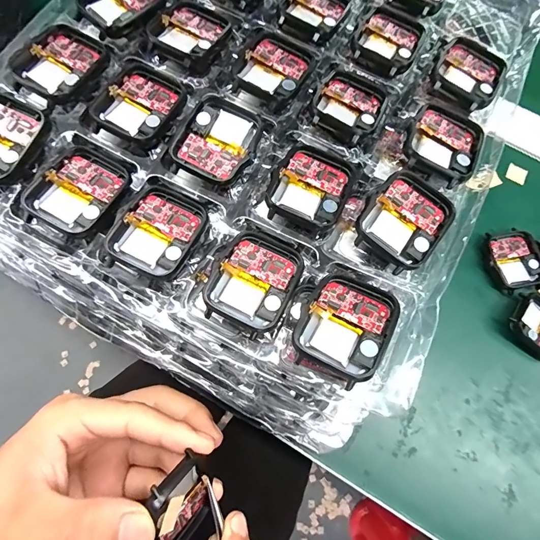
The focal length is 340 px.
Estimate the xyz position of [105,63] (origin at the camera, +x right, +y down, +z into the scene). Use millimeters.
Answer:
(-90, -113, 187)

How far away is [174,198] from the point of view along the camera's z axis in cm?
17.6

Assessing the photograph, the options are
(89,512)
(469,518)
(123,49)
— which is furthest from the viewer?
(469,518)

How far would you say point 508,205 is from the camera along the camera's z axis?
0.275 m

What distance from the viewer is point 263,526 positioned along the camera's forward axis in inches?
18.16

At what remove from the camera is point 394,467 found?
8.79 inches

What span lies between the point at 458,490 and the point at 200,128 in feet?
0.887

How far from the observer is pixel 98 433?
0.179 metres

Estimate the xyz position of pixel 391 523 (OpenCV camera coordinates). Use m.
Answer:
(0.266, 0.558, 0.750)

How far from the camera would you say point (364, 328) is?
0.149 meters

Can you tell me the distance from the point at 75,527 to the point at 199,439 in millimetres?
60

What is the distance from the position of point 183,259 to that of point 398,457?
191 mm

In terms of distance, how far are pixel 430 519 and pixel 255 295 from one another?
190mm

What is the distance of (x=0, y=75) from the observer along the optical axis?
18.7cm

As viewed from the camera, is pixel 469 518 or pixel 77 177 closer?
pixel 77 177

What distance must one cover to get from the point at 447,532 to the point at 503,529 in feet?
0.118

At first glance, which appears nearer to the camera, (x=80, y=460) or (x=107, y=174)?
(x=107, y=174)

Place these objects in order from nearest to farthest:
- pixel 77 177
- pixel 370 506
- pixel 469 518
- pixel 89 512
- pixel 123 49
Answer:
pixel 89 512 → pixel 77 177 → pixel 123 49 → pixel 469 518 → pixel 370 506

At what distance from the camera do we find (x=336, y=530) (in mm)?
838

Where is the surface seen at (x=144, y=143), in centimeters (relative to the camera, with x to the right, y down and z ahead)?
(-6.4, -6.5, 17.5)

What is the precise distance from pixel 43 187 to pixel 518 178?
0.342m

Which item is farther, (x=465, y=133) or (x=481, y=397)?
(x=481, y=397)

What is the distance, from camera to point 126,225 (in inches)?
6.54
